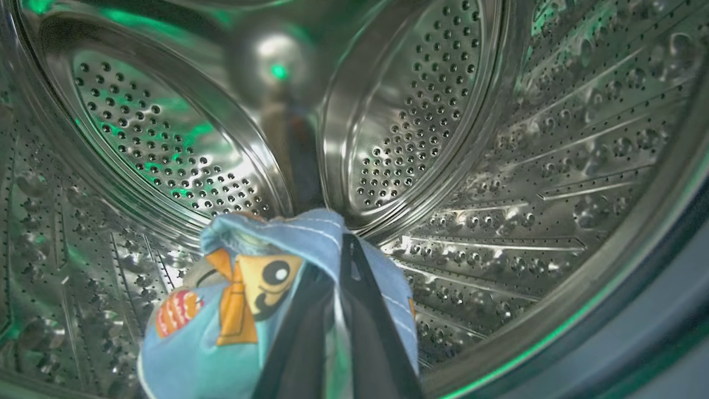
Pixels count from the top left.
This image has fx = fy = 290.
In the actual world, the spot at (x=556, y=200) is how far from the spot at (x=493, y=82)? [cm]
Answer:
~16 cm
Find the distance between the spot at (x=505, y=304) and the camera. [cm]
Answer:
I'd estimate 26 cm.
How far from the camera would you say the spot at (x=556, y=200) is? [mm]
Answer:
Close to 255 mm.
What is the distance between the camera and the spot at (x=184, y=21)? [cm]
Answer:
That's 27 cm.
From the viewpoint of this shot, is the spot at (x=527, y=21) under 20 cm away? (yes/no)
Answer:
no
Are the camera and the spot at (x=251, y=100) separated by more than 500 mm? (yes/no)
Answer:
no
